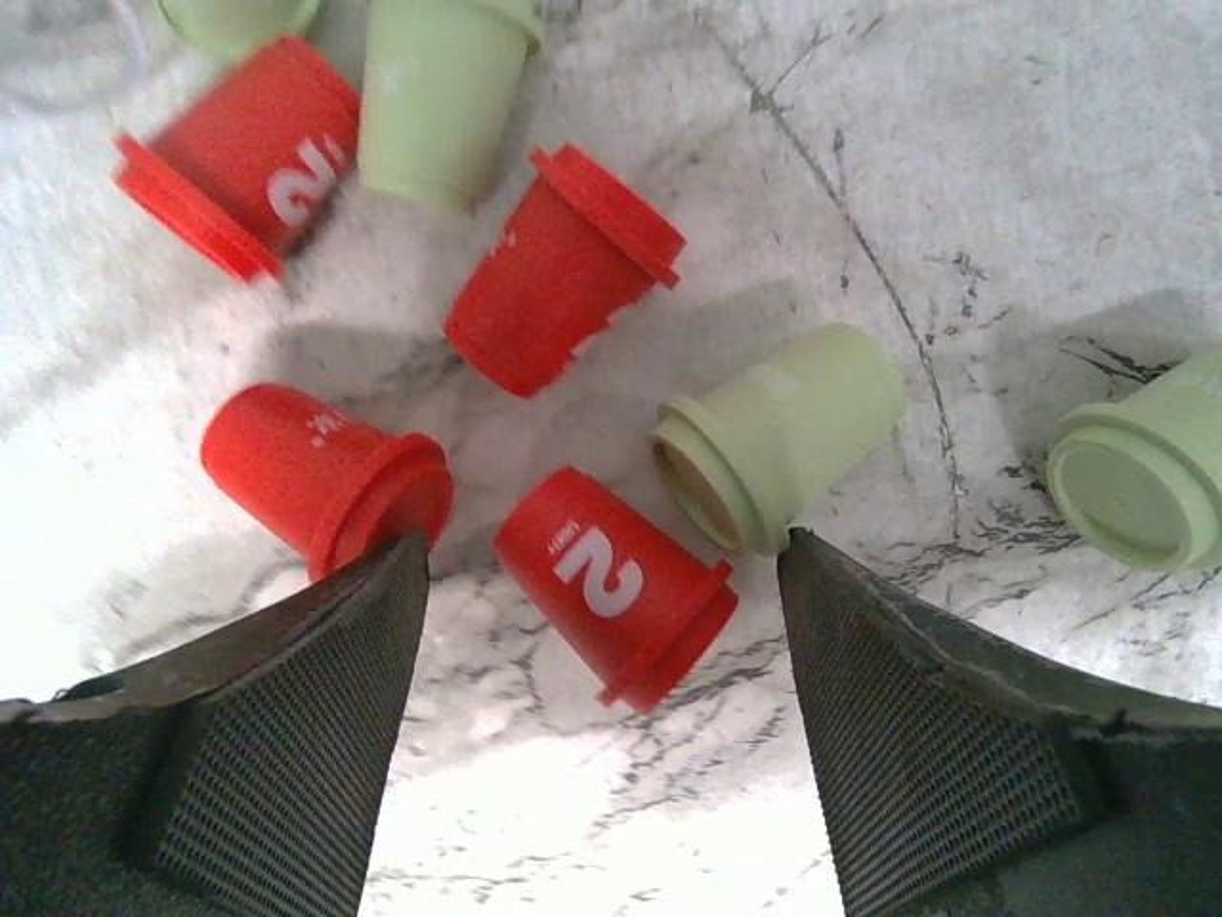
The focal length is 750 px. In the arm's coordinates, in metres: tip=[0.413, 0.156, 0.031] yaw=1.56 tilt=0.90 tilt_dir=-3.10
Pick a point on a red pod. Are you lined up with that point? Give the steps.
Red pod: at (634, 602)
Spot straight below the gripper: (586, 553)
Gap right in the picture: about 0.010 m
Gap up in the picture: about -0.008 m
Picture right, in the arm's axes = (cos(yaw), sin(yaw)) = (cos(1.56), sin(1.56)) = (0.011, 1.000)
Picture up, in the arm's axes = (-sin(yaw), cos(yaw)) = (-1.000, 0.011)
Move = gap right * picture right + gap up * picture up = 0.010 * (0.011, 1.000) + (-0.008) * (-1.000, 0.011) = (0.008, 0.010) m
New position = tip + move = (0.413, 0.156) + (0.008, 0.010) = (0.421, 0.166) m
Distance to move = sqrt(0.008^2 + 0.010^2) = 0.013 m
Lined up (within 0.02 m)? 0.013 < 0.02, so yes
